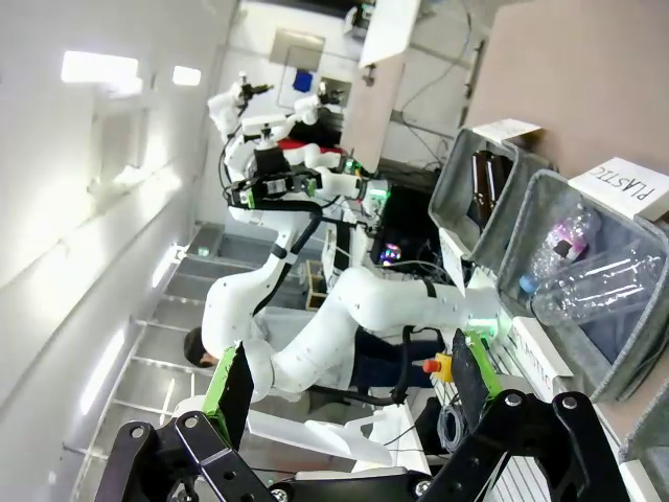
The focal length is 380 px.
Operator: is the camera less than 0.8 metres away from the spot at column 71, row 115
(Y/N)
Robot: N.
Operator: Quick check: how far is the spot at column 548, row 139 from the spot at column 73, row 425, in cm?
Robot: About 311 centimetres.
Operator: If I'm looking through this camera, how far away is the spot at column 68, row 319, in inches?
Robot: About 85 inches.
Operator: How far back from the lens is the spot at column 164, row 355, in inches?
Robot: About 125 inches.
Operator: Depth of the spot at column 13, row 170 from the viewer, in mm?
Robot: About 1477 millimetres.
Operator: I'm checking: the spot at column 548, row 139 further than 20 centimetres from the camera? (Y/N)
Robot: Y.
